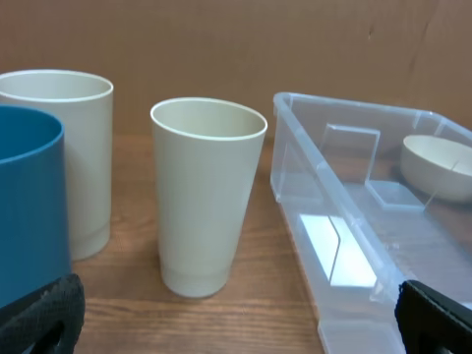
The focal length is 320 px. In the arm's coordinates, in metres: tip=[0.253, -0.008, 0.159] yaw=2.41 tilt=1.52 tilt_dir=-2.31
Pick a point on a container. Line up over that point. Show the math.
Container: pixel (431, 245)
Where the gripper would land: below the image
Offset right in the image ≈ 0.279 m
Offset up in the image ≈ 0.261 m
Image right, in the arm's axes = (cos(yaw), sin(yaw)) = (cos(2.41), sin(2.41)) = (-0.744, 0.668)
Image up, in the arm's axes = (-sin(yaw), cos(yaw)) = (-0.668, -0.744)
Move = offset right × image right + offset up × image up = 0.279 × (-0.744, 0.668) + 0.261 × (-0.668, -0.744) = (-0.382, -0.008) m
New position = tip + move = (0.253, -0.008) + (-0.382, -0.008) = (-0.129, -0.016) m
Distance to move = √((-0.382)² + (-0.008)²) = 0.382 m
Lined up before the move (within 0.02 m)? 0.382 ≥ 0.02, so no
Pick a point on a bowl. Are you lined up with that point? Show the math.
Bowl: pixel (448, 170)
Where the gripper would land: below the image
Offset right in the image ≈ 0.298 m
Offset up in the image ≈ 0.322 m
Image right, in the arm's axes = (cos(yaw), sin(yaw)) = (cos(2.41), sin(2.41)) = (-0.744, 0.668)
Image up, in the arm's axes = (-sin(yaw), cos(yaw)) = (-0.668, -0.744)
Move = offset right × image right + offset up × image up = 0.298 × (-0.744, 0.668) + 0.322 × (-0.668, -0.744) = (-0.437, -0.041) m
New position = tip + move = (0.253, -0.008) + (-0.437, -0.041) = (-0.184, -0.049) m
Distance to move = √((-0.437)² + (-0.041)²) = 0.439 m
Lined up (within 0.02 m)? 0.439 ≥ 0.02, so no
